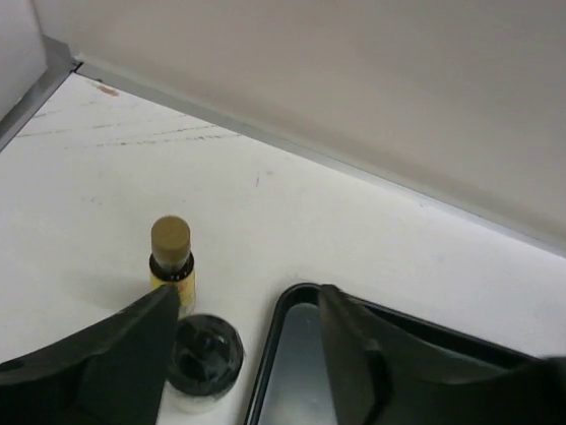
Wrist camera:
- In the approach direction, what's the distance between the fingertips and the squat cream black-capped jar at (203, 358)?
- 1.6 inches
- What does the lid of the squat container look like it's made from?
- It looks like glossy black plastic.
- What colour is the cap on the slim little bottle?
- It is a tan or brownish-gold colour.
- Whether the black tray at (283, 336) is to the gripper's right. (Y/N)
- Y
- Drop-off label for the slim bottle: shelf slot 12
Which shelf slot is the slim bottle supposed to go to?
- Shelf slot 12.
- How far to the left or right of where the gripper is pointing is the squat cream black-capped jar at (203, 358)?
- left by 1.4 inches
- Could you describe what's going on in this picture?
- A pair of dark, blurry gripper fingers reaches in over a white, slightly scuffed surface. A slim bottle with a tan cap stands near a squat container with a shiny black lid, and a black tray lies to the right. A plain pale wall or panel runs along the back.
